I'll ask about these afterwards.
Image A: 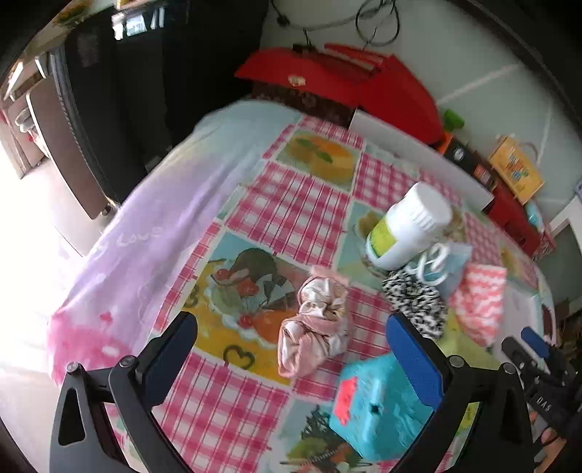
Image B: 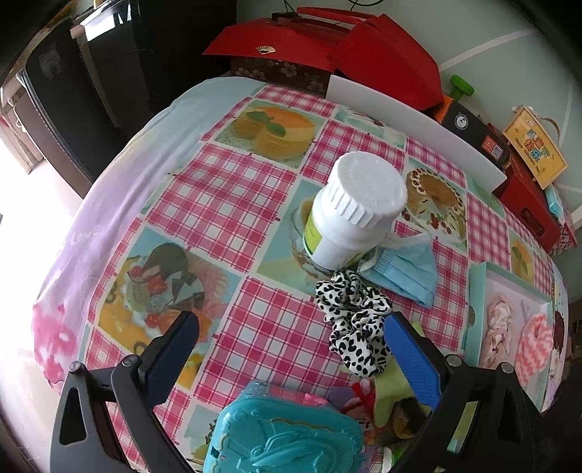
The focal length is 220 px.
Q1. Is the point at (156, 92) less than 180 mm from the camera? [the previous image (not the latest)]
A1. no

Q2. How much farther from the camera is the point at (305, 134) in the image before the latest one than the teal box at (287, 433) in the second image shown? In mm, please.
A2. 259 mm

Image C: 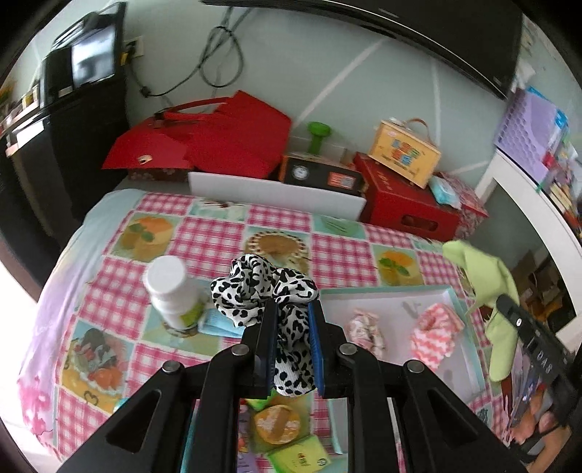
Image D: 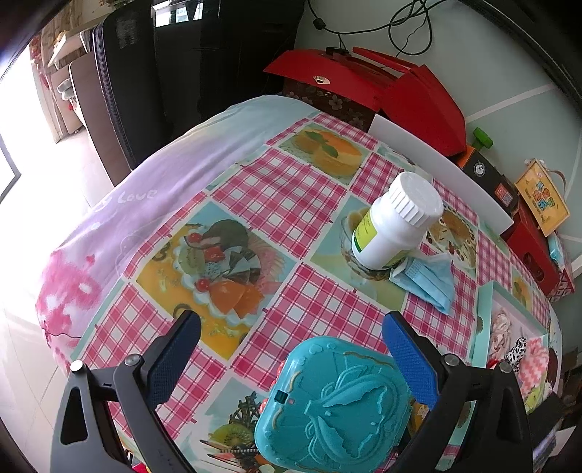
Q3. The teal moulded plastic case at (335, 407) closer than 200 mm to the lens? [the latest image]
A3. yes

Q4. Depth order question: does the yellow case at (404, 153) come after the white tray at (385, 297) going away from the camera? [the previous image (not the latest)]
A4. yes

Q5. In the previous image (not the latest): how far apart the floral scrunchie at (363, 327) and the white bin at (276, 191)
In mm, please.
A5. 330 mm

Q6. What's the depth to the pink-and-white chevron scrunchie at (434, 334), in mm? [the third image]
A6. 264 mm

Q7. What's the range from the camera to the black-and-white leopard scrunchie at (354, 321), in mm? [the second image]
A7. 155 mm

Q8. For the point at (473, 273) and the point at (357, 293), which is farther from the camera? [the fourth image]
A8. the point at (473, 273)

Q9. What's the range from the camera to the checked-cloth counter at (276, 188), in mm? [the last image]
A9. 257 mm

